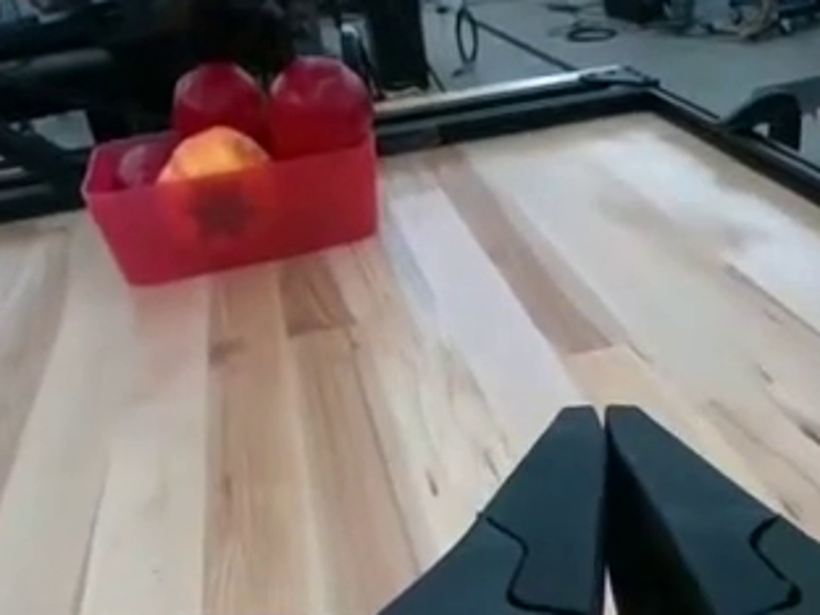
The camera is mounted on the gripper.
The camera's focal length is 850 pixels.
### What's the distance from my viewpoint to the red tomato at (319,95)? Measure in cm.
approximately 54.1 cm

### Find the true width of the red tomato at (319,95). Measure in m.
approximately 0.065 m

